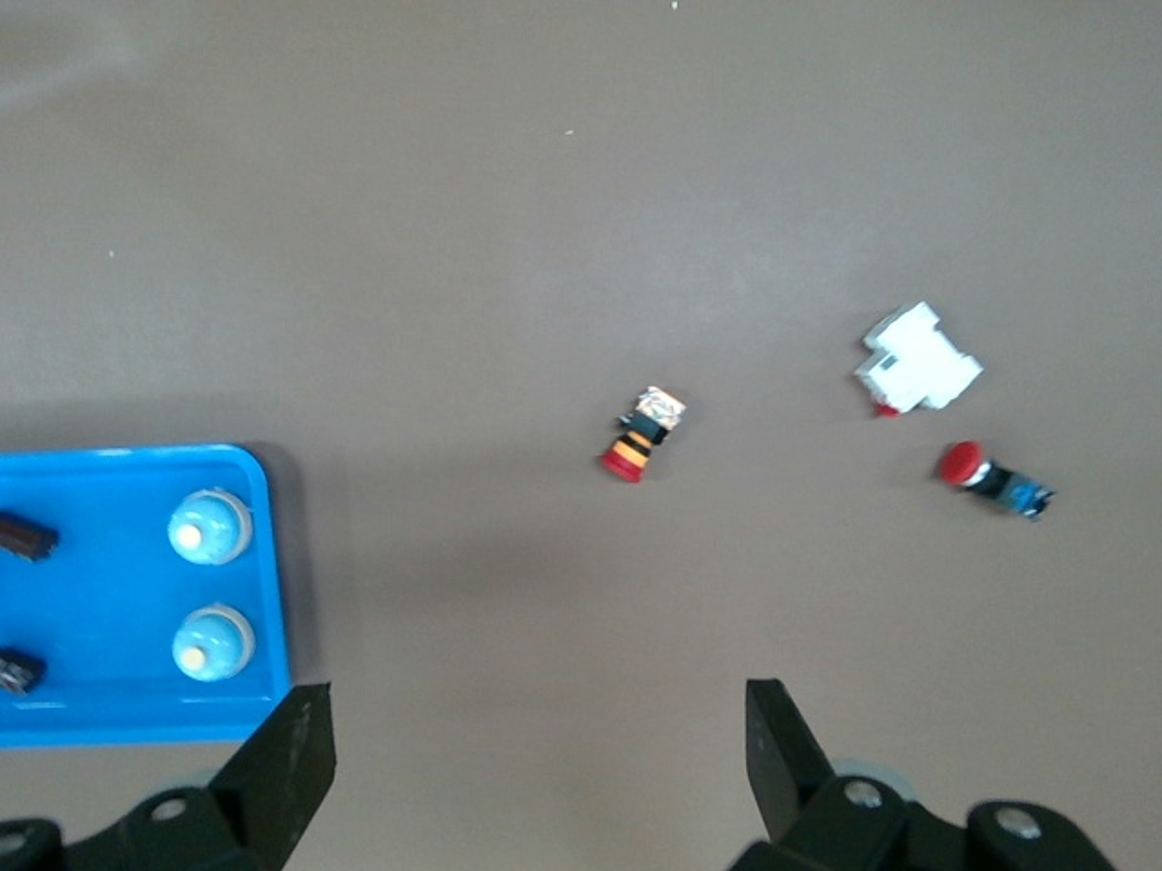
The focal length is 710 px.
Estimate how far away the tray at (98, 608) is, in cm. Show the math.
True size ~ 26.0 cm
Edges: (136, 449), (146, 741)
Size in pixels = sqrt((146 - 136)**2 + (741 - 449)**2) = 292 px
Distance = focal length * true size / size in pixels = 710 * 26.0 / 292 = 63.2 cm
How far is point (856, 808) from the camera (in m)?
0.100
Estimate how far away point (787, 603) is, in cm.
60.9
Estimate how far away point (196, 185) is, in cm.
58.9
